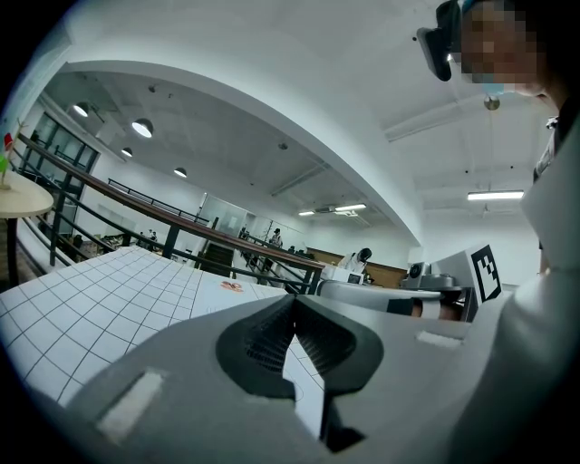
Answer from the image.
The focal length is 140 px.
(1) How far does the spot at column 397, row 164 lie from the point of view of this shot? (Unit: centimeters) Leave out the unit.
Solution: 198.2
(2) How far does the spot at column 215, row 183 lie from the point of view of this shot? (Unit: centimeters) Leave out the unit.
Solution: 422.6
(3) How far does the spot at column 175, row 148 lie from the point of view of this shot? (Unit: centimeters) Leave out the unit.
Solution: 333.7
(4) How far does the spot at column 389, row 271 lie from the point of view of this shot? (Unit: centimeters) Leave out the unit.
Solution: 336.9
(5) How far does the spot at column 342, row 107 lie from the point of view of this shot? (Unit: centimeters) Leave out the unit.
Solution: 133.0
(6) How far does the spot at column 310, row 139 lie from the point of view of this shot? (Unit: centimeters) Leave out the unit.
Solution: 115.2
